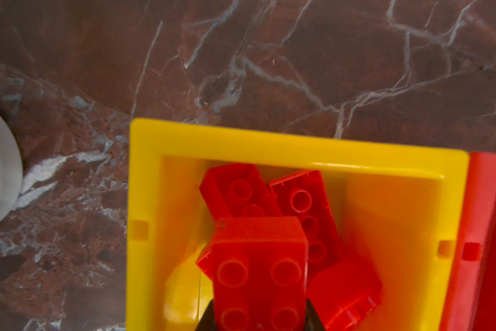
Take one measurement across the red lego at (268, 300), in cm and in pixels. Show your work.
Physical size ≈ 3.1 cm
Edge pixels: (213, 300), (305, 300)
Size in pixels = 305 - 213 = 92 px
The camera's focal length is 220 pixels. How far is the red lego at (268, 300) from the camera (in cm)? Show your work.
Distance from the camera = focal length * physical size / size in pixels = 220 * 3.1 / 92 = 7.4 cm
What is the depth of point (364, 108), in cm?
15.2
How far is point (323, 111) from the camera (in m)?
0.150
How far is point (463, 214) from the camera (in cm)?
8.3
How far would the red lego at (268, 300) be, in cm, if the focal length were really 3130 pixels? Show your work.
Distance from the camera = focal length * physical size / size in pixels = 3130 * 3.1 / 92 = 105.5 cm
